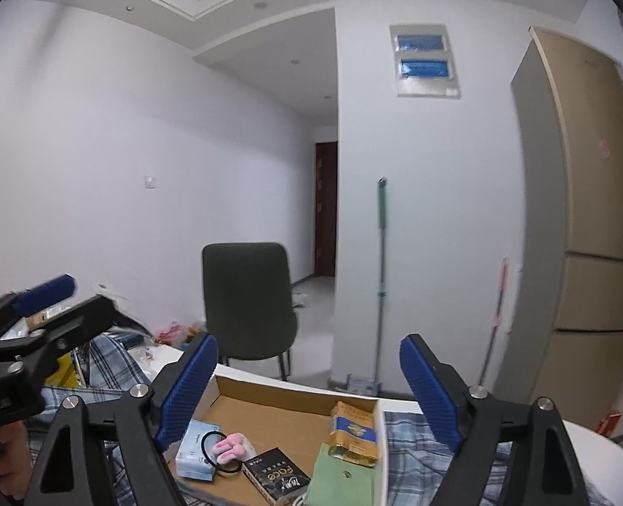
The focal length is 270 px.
1. Please identify which of the point at [430, 176] and the point at [237, 240] is nearest the camera. Reply in plain English.
Closer: the point at [430, 176]
2. Please identify which of the shallow cardboard box seen at [290, 398] and the black pack seen at [275, 476] is nearest the camera. Reply in plain English.
Closer: the black pack
3. Please identify which of the plaid cloth seen at [412, 435] and the mop seen at [380, 278] is nearest the camera. Reply in plain English.
Closer: the plaid cloth
4. Please identify which of the dark chair seen at [246, 299] and the blue tissue pack seen at [196, 450] is nearest the camera. Reply in plain English.
Closer: the blue tissue pack
5. Please identify which of the green pouch seen at [340, 483] and the point at [208, 120] is nearest the camera. Reply in plain English.
Closer: the green pouch seen at [340, 483]
6. Please identify which of the point at [295, 263] and the point at [153, 312] is nearest the camera. Reply in plain English.
Closer: the point at [153, 312]
